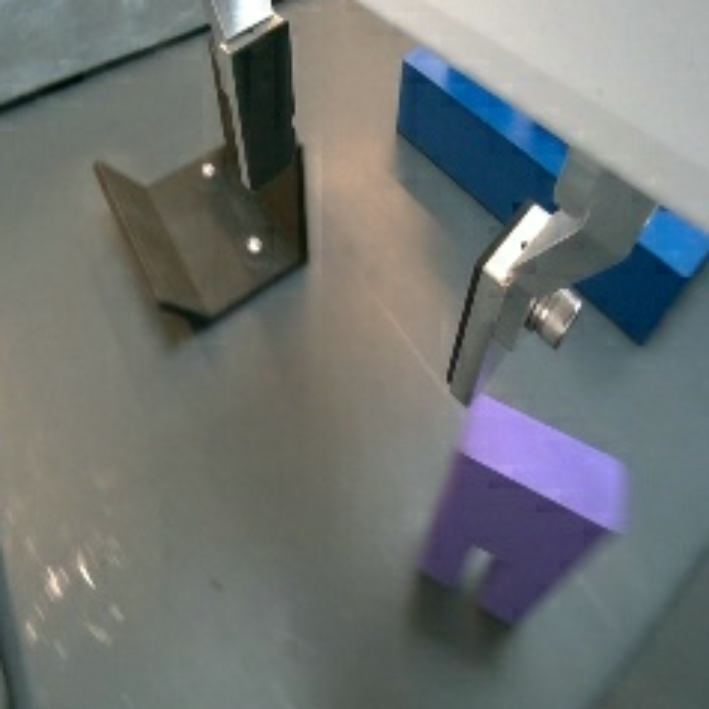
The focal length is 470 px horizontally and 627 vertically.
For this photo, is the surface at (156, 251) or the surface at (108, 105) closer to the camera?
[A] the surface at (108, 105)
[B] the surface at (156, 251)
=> [B] the surface at (156, 251)
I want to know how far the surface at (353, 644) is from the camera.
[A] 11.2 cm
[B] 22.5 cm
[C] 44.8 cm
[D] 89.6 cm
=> [B] 22.5 cm
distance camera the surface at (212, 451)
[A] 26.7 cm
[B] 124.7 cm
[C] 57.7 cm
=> [A] 26.7 cm
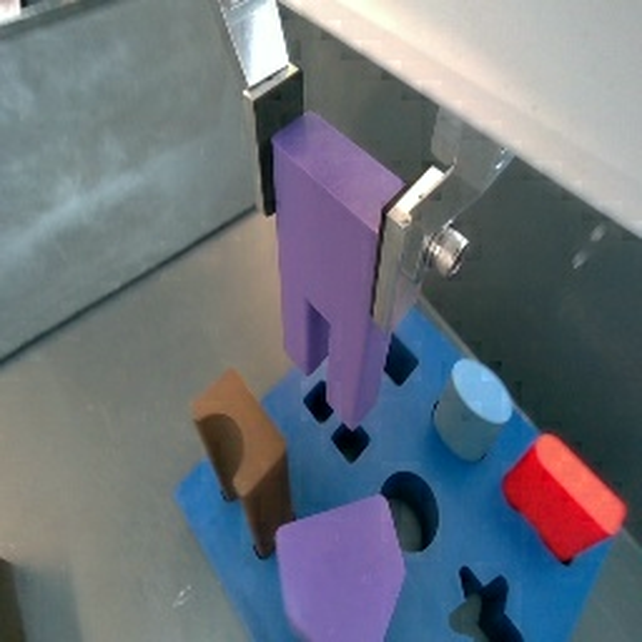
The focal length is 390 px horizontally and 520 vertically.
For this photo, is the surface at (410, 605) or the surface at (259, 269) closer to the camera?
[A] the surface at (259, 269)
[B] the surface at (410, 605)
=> [B] the surface at (410, 605)
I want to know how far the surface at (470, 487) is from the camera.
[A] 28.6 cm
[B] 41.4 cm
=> [A] 28.6 cm
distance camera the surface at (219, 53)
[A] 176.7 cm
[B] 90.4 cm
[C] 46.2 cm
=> [C] 46.2 cm
